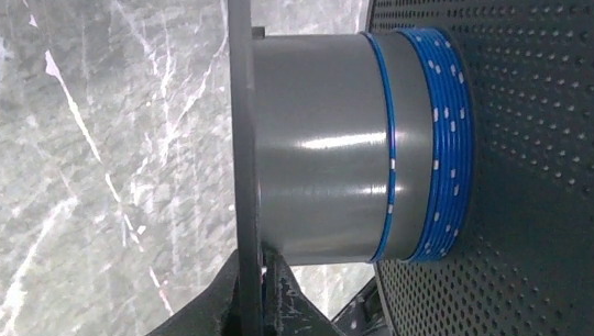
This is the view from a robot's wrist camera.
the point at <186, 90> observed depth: 0.50 metres
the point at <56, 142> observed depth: 0.40 metres
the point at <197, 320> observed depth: 0.09 metres
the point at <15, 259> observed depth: 0.37 metres
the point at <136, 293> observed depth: 0.45 metres
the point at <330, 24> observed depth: 0.67 metres
